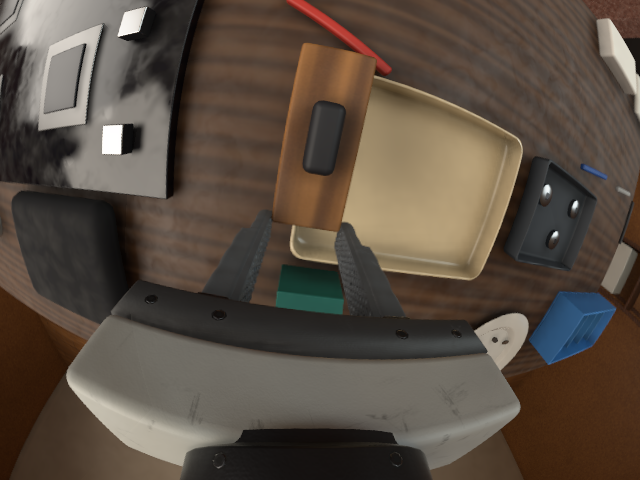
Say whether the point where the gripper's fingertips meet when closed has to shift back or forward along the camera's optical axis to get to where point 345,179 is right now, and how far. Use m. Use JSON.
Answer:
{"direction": "back", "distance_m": 0.029}

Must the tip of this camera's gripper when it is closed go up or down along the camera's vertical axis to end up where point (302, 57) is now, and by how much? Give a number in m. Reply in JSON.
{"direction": "up", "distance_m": 0.118}

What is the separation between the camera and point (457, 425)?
43mm

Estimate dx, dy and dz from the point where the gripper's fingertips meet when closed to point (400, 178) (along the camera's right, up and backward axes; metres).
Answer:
(0.104, 0.060, -0.057)

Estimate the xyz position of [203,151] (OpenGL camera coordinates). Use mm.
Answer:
(-130, 99, -243)

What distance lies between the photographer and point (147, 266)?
29.8 centimetres

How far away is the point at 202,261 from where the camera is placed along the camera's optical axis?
11.76 inches

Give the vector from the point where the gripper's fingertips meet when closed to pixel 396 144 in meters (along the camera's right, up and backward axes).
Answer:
(0.097, 0.095, -0.041)

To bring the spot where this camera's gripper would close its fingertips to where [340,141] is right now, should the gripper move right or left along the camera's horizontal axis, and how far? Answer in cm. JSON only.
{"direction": "right", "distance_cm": 2.8}

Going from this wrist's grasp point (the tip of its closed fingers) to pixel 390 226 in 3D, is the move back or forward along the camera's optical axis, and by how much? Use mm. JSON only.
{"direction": "forward", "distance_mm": 80}

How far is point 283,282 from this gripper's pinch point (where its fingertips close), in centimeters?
8.6

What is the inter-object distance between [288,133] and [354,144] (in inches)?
1.87

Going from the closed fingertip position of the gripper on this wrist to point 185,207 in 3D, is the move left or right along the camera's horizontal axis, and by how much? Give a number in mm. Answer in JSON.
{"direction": "left", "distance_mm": 150}

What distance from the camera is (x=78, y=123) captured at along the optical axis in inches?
7.24

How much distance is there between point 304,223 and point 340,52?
13.2 cm

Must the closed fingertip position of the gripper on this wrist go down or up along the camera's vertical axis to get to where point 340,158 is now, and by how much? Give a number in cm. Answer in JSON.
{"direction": "up", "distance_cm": 4.9}

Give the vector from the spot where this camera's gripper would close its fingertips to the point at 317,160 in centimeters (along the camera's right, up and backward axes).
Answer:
(1.2, 4.1, 5.5)

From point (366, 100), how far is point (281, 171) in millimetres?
81

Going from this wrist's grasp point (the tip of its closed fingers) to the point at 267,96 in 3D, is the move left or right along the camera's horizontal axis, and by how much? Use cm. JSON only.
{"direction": "left", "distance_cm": 4.2}

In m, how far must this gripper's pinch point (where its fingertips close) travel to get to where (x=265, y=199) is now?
0.087
